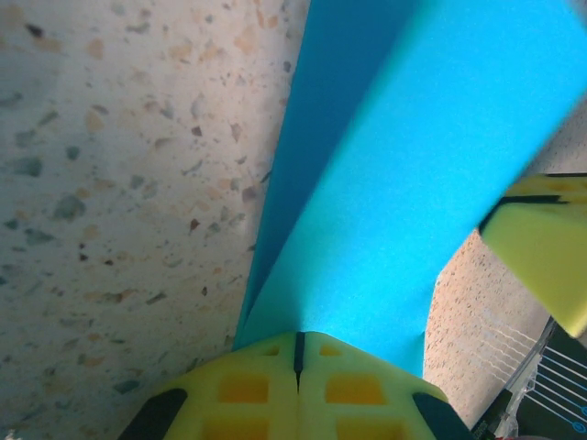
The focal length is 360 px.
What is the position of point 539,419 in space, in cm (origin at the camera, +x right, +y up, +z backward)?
(43.0, -34.9, -61.7)

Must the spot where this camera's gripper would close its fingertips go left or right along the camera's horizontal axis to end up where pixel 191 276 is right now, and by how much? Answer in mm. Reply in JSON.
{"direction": "left", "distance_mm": 20}

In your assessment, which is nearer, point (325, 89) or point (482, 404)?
point (325, 89)

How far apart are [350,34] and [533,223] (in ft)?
0.282

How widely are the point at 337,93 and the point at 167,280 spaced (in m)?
0.045

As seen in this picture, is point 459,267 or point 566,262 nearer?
point 566,262

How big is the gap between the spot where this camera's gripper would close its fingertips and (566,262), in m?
0.083

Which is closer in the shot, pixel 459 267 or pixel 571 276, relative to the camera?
pixel 571 276

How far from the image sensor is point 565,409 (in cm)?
58.6

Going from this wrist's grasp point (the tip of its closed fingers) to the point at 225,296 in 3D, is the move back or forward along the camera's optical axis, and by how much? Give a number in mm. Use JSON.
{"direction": "back", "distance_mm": 22}

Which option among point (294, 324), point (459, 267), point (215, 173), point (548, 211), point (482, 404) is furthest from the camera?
point (482, 404)

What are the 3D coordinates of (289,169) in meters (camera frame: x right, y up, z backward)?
(-0.001, 0.010, -0.068)

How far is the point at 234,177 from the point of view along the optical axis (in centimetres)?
6.3

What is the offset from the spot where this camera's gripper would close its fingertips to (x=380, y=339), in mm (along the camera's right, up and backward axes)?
(28, -7, -29)

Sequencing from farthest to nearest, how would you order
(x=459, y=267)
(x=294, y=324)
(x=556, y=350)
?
1. (x=556, y=350)
2. (x=459, y=267)
3. (x=294, y=324)

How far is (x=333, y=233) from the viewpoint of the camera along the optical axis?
3.21 inches

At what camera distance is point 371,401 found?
0.069 metres

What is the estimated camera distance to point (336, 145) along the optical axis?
70 millimetres

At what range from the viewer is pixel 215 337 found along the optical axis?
74 millimetres

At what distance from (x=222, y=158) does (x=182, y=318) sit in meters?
0.031

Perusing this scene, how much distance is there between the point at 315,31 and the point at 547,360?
73.7 cm

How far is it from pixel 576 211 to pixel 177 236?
118 mm

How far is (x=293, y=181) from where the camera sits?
69mm

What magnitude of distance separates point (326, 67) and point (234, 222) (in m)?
0.033

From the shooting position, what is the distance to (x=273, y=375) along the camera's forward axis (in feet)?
0.224

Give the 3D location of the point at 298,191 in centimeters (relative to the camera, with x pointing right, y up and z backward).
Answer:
(0.1, 0.6, -7.0)

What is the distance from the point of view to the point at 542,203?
4.74 inches
